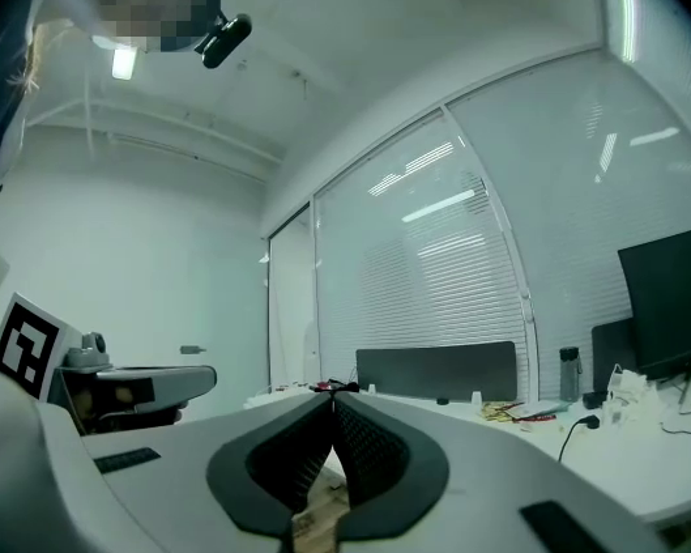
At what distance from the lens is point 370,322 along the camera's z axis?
1.120 m

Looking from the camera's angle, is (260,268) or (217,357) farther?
(260,268)

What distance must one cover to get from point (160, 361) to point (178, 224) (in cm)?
132.6

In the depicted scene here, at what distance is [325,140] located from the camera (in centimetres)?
181.5

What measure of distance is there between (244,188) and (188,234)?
980mm

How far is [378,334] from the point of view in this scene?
106.6 cm

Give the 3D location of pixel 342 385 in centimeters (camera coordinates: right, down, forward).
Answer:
(-1.2, 66.1, 109.8)

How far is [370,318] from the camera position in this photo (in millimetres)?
1125

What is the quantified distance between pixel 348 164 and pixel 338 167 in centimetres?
11.4

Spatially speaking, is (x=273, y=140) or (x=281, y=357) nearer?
(x=281, y=357)

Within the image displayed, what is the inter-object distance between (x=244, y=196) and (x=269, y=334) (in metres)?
1.729

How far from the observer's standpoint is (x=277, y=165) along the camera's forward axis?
8.063 feet

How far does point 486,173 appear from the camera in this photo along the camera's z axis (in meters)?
0.795

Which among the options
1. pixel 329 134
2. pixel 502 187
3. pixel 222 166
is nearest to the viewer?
pixel 502 187

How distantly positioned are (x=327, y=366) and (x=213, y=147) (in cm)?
279.8

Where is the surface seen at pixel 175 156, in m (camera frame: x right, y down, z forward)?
(-1.942, -1.457, 1.681)

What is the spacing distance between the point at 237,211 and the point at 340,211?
55.85 inches

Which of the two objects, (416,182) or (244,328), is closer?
(416,182)

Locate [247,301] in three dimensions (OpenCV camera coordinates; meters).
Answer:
(-1.049, 0.255, 1.960)

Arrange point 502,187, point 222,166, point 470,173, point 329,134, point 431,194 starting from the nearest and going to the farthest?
point 502,187 → point 470,173 → point 431,194 → point 329,134 → point 222,166

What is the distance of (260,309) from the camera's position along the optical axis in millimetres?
2044

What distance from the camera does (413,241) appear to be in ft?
3.398

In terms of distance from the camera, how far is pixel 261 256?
223.4cm
